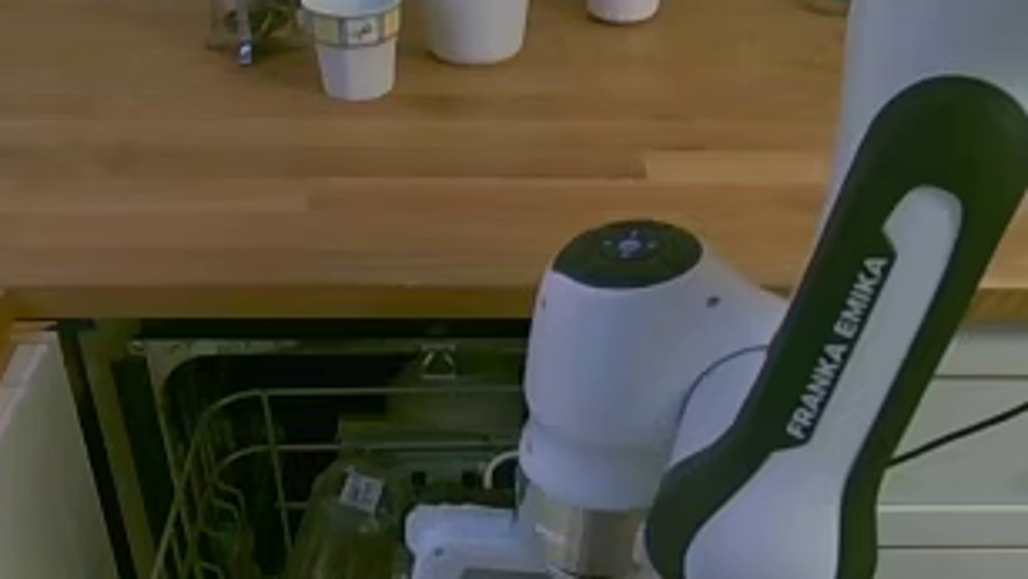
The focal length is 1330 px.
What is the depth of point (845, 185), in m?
0.512
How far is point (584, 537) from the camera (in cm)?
68.2
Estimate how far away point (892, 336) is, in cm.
51.3
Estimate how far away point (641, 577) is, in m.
0.730
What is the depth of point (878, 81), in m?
0.498
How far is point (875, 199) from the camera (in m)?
0.493
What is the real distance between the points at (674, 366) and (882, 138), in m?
0.169
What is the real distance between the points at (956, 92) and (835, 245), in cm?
7.0
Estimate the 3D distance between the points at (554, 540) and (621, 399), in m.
0.098
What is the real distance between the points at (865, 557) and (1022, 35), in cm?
21.4
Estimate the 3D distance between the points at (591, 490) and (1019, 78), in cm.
28.2
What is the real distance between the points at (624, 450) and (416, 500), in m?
0.139
